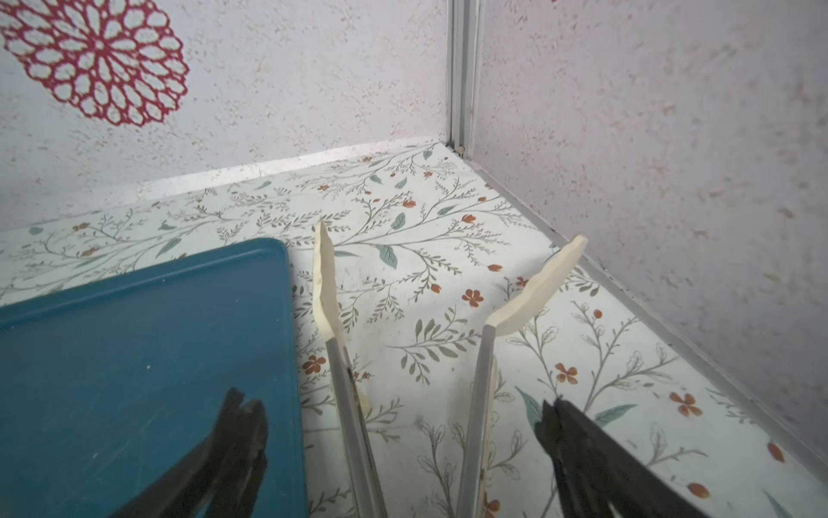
By how much should the gripper move forward to bring its tips level with the teal tray at pixel 134,358, in mm?
approx. 91 millimetres
Do I correct left or right to get aligned with the teal tray at pixel 134,358?
left
